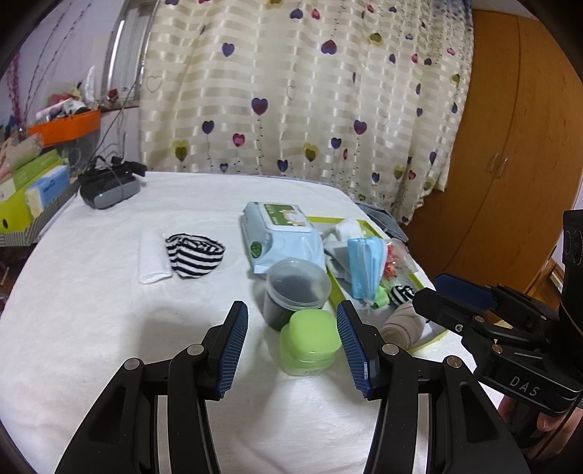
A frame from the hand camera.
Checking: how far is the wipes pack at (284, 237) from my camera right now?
280 mm
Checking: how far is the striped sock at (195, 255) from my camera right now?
261 mm
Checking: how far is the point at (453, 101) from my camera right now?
662 mm
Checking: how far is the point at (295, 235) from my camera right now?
288 mm
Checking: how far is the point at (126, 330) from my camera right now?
187 mm
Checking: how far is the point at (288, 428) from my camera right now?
155 mm
